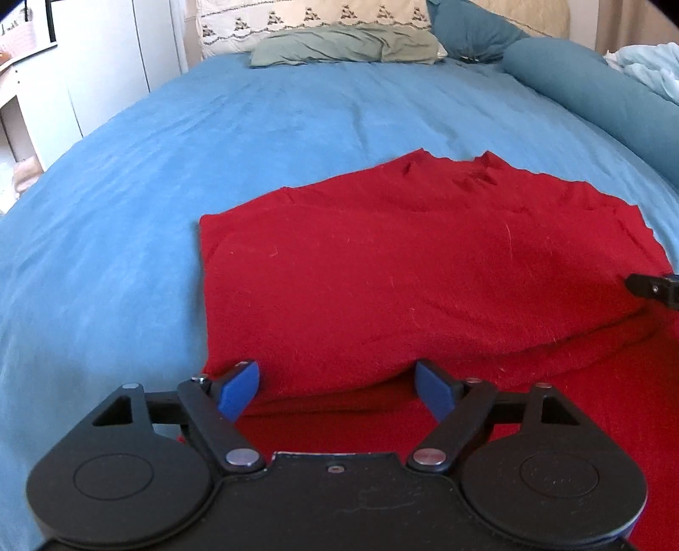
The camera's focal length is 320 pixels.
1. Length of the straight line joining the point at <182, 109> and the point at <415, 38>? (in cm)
78.5 cm
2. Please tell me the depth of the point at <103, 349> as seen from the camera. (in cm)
14.5 cm
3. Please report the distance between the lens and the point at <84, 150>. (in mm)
375 mm
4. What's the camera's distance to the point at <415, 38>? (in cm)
74.0 cm
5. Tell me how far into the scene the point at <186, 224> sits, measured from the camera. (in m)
0.217 m
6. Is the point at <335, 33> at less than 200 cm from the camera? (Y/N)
Y
